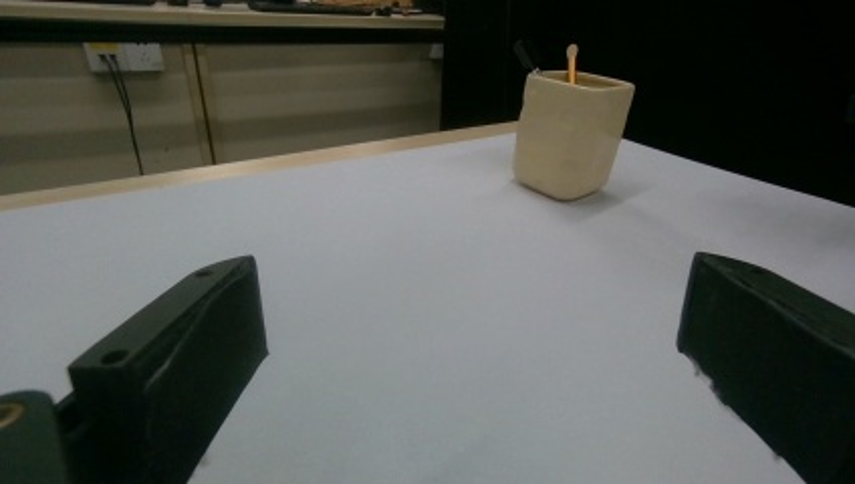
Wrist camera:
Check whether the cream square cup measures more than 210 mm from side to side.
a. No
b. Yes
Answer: a
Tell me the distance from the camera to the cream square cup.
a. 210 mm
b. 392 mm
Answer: b
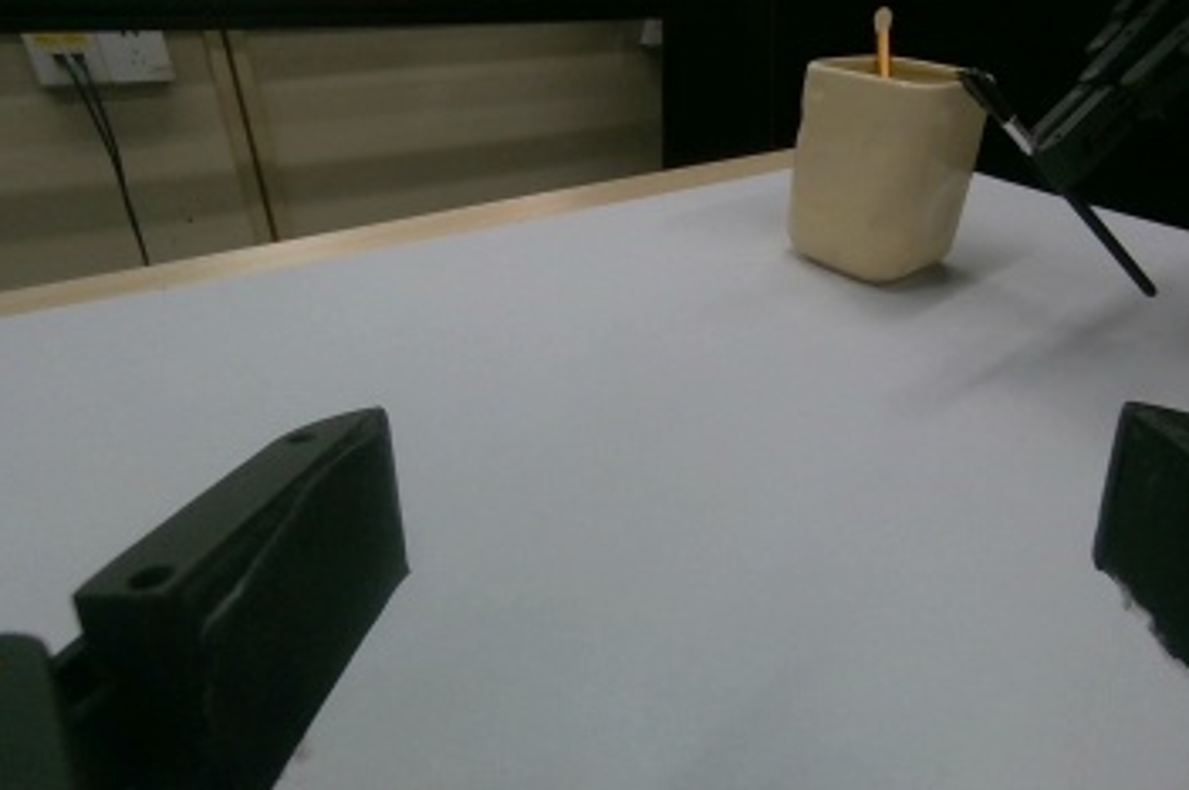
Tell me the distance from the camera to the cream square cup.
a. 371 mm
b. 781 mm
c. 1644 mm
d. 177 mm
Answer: a
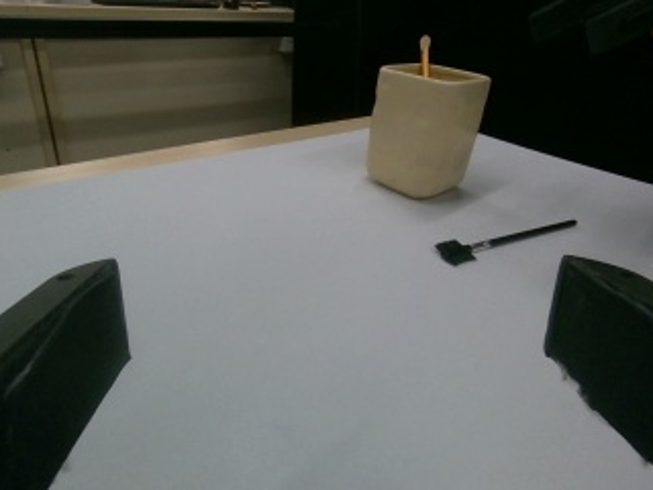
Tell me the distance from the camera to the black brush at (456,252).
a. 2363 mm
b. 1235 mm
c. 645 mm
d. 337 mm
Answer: d
